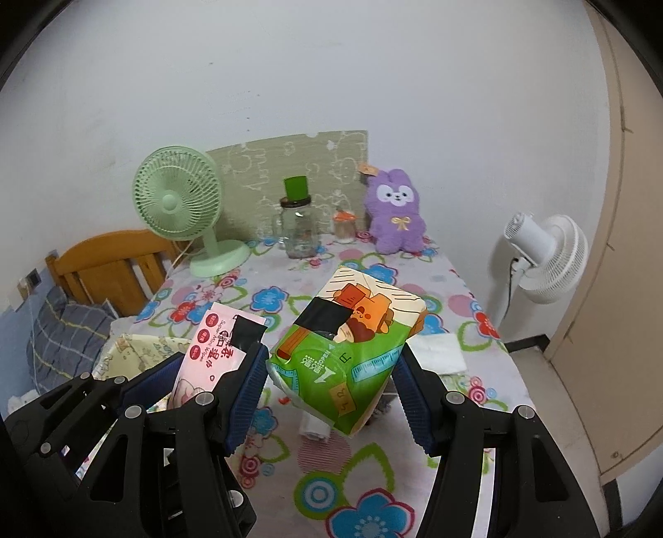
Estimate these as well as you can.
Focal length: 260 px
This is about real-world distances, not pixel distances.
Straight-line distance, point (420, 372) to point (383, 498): 20.5 cm.
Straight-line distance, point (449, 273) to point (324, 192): 38.2 cm.
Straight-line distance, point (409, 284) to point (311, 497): 40.2 cm.
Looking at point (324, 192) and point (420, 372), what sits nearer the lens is point (420, 372).
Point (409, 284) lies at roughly 48.3 cm from the camera.
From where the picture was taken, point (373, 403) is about 9.9 cm away.
